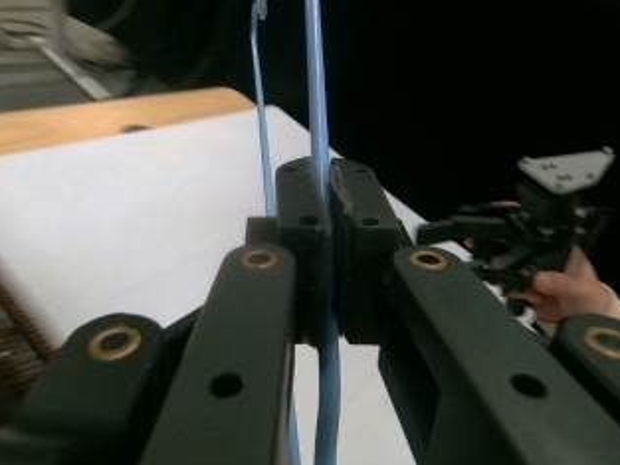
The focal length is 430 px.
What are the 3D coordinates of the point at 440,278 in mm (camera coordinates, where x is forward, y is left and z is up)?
(75, -22, -8)

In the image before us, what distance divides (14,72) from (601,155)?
1.909 m

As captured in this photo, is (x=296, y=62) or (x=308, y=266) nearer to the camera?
(x=308, y=266)

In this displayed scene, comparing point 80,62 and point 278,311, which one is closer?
point 278,311

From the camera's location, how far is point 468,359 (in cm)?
5.7

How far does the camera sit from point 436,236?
0.423 metres

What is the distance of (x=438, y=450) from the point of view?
0.211ft

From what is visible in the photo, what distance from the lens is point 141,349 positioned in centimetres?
5.9

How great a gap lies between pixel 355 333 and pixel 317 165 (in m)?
0.046

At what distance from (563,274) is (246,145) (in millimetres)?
409

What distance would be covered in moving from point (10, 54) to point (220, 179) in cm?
168.6

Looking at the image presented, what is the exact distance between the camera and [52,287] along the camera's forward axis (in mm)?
325

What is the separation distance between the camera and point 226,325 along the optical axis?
0.203 feet

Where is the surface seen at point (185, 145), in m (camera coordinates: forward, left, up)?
(0.539, 0.159, 0.110)

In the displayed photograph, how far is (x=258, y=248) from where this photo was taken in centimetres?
8.2

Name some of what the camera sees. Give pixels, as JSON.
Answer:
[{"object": "wire", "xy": [317, 115]}]

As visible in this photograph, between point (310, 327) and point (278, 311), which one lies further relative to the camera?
point (310, 327)

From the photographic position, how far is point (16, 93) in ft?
4.890
